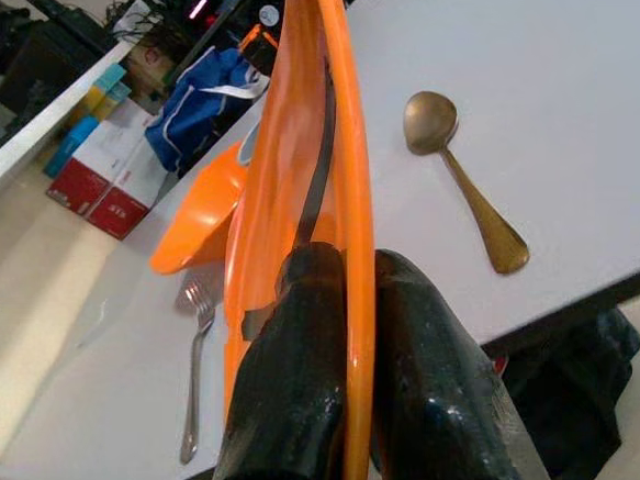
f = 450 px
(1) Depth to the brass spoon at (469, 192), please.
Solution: about 25.3 cm
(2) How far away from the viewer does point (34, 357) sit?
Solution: about 83.8 cm
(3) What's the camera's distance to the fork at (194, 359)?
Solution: about 39.5 cm
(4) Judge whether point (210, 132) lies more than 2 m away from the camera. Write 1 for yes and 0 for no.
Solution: 0
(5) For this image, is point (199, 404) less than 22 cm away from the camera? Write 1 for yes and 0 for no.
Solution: 0
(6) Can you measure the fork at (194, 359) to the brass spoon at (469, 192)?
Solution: about 27.5 cm
